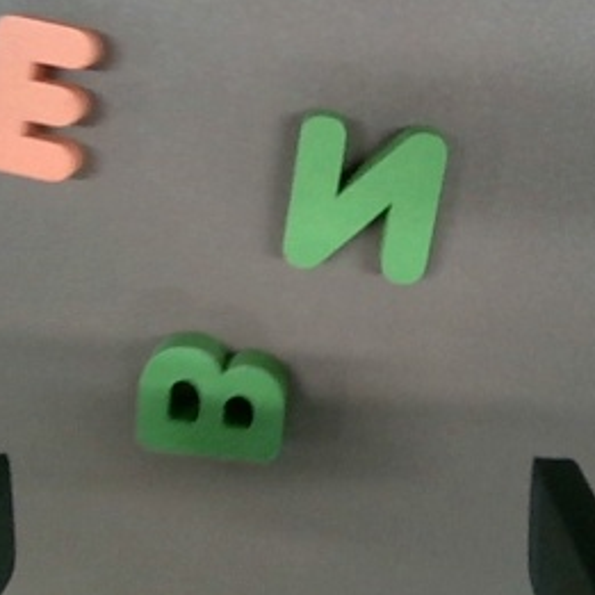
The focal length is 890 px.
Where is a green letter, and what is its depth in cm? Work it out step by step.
Location: (397, 185)
Endpoints: (293, 187), (437, 210)
Span in pixels = √((437 - 293)² + (210 - 187)²) = 146 px
Physical span ≈ 2.9 cm
Depth = focal length × physical span / span in pixels = 890 × 2.9 / 146 = 17.7 cm
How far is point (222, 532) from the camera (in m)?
0.20
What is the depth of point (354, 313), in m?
0.19
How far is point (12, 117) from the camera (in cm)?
17.7
